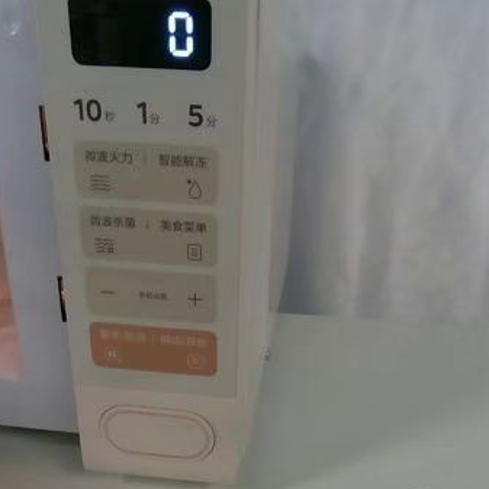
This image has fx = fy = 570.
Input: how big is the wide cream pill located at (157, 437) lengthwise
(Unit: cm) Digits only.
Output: 5.8
